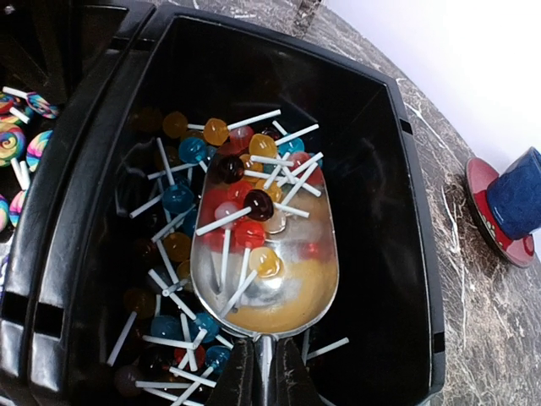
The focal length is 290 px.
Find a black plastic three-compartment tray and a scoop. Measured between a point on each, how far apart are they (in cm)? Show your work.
Black plastic three-compartment tray: pixel (198, 63), depth ≈ 11.9 cm
Scoop: pixel (290, 283), depth ≈ 12.7 cm
Difference across the image ≈ 10.8 cm
Depth difference = 12.7 - 11.9 = 0.8 cm
Straight-line distance = √(difference across the image² + depth difference²) = √(10.8² + 0.8²) = 10.8 cm
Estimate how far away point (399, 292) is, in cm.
9.8
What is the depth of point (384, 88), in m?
0.127
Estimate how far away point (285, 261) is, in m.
0.134
